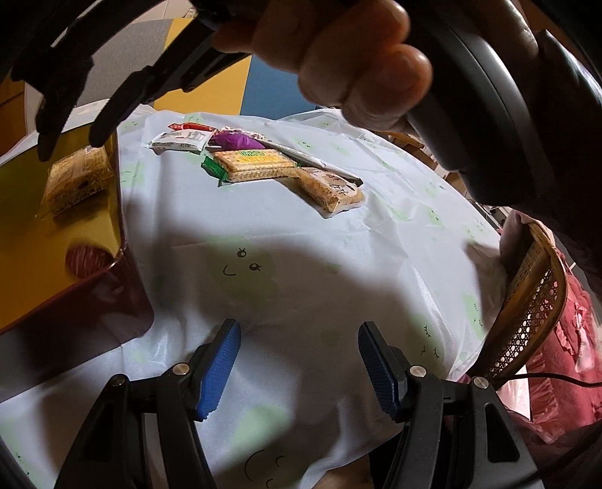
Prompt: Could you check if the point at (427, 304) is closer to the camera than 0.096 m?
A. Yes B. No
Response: B

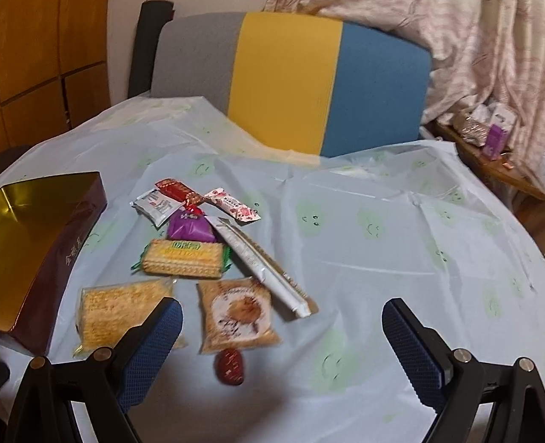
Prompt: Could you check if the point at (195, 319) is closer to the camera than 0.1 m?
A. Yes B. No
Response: B

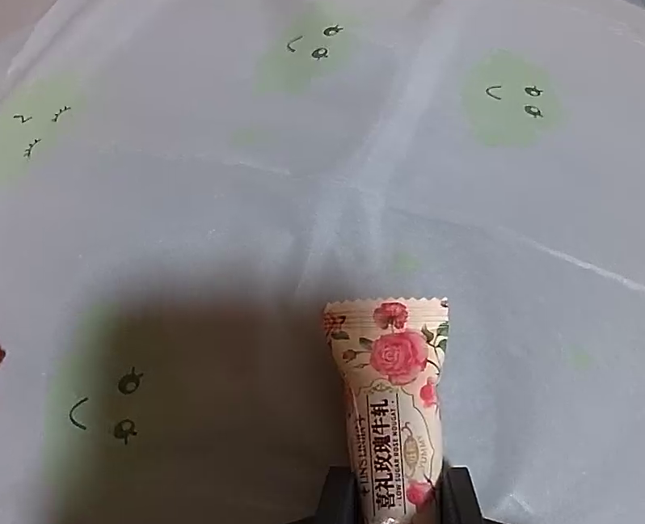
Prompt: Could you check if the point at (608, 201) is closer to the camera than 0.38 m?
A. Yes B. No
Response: A

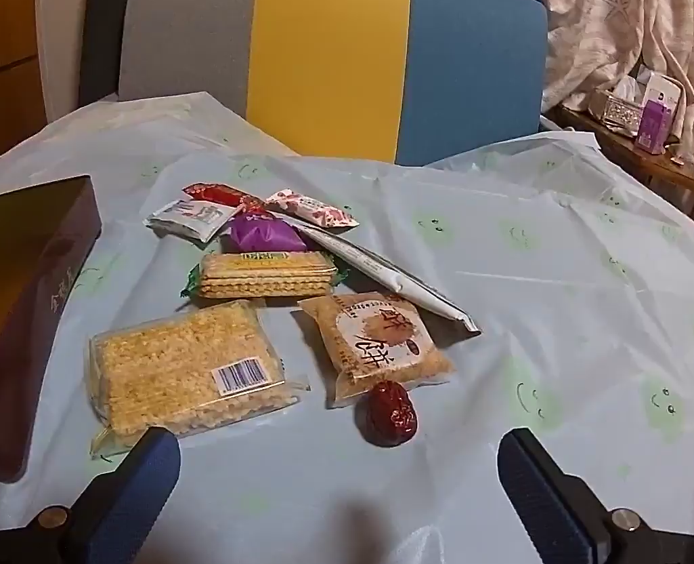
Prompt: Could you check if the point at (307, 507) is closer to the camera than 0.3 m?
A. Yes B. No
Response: A

